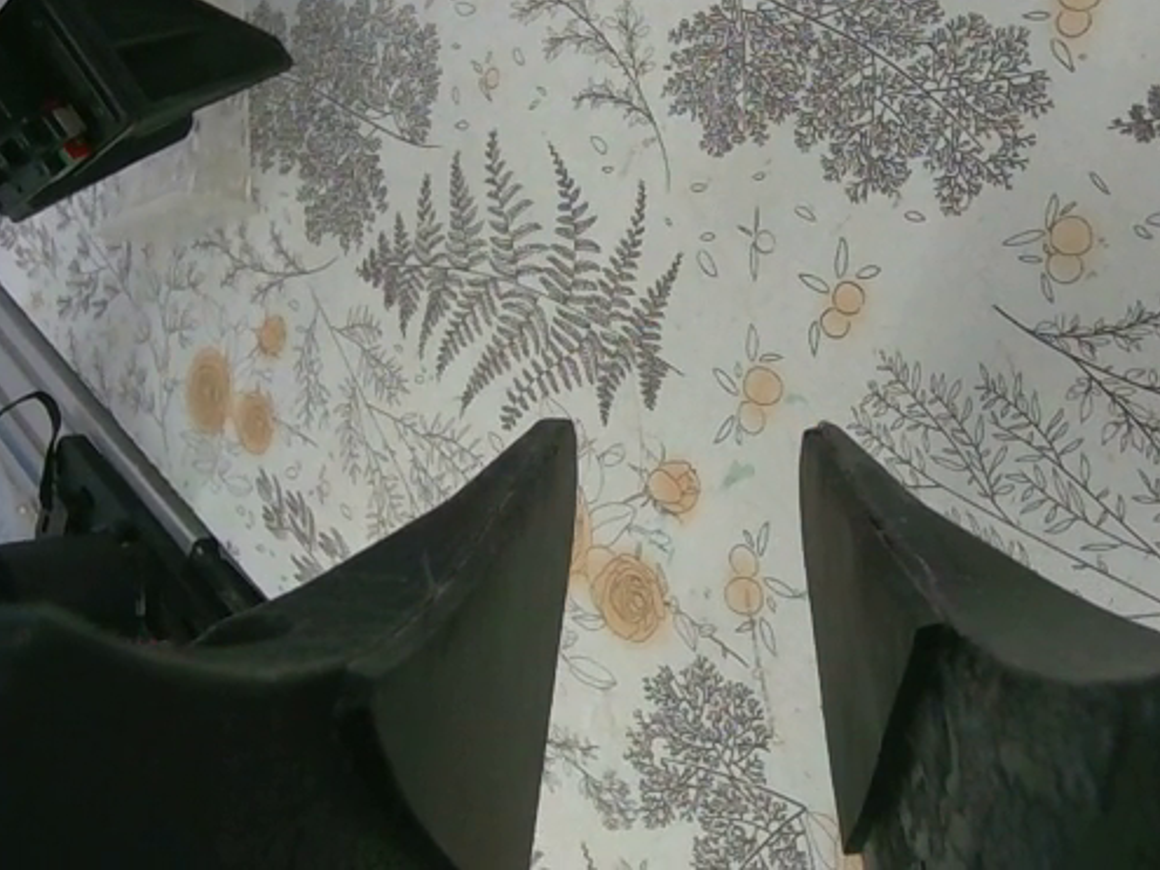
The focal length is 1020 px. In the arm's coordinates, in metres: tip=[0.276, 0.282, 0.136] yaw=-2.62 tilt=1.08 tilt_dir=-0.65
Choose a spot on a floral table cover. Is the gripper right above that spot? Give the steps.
Floral table cover: at (1022, 106)
Spot straight below the gripper: (995, 422)
Error right in the picture ≈ 0.009 m
Error up in the picture ≈ 0.079 m
Picture right, in the arm's axes = (cos(yaw), sin(yaw)) = (cos(-2.62), sin(-2.62)) = (-0.867, -0.498)
Picture up, in the arm's axes = (-sin(yaw), cos(yaw)) = (0.498, -0.867)
Move = error right × picture right + error up × picture up = 0.009 × (-0.867, -0.498) + 0.079 × (0.498, -0.867) = (0.032, -0.073) m
Target = tip + move = (0.276, 0.282) + (0.032, -0.073) = (0.308, 0.209) m
Length of the move = √(0.032² + (-0.073)²) = 0.080 m
Lined up (within 0.02 m)? 0.080 ≥ 0.02, so no
